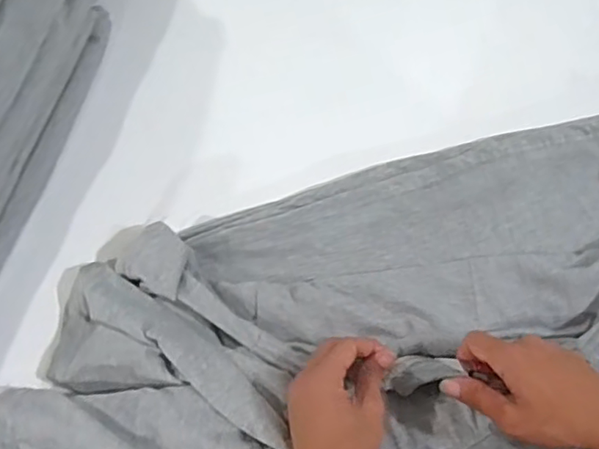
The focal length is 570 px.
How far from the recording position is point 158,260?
0.562 meters

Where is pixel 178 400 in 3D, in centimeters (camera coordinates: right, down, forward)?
(-10.0, 15.4, 53.4)

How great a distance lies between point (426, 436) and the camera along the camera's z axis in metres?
0.504

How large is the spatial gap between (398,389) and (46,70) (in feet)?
1.518

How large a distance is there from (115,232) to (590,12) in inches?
23.01

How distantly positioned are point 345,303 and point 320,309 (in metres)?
0.024

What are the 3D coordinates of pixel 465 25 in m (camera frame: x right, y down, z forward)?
(0.196, -0.237, 0.642)

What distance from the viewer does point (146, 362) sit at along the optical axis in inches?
21.78

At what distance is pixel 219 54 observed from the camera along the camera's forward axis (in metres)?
0.672

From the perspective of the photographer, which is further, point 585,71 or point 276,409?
point 585,71

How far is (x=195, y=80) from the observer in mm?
665

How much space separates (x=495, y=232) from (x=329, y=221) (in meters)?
0.173

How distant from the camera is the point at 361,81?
26.64 inches

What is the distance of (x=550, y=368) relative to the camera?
41.8 cm

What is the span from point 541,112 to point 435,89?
128mm

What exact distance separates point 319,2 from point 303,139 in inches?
6.73

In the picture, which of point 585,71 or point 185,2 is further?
point 185,2

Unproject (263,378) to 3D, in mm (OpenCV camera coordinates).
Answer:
(-28, 136, 527)

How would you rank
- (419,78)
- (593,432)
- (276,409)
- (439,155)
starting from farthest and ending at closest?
1. (419,78)
2. (439,155)
3. (276,409)
4. (593,432)

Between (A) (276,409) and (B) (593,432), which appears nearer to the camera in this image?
(B) (593,432)

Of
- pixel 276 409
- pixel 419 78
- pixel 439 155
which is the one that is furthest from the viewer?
pixel 419 78

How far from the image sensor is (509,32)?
62.3 cm

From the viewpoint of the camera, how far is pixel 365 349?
19.54 inches
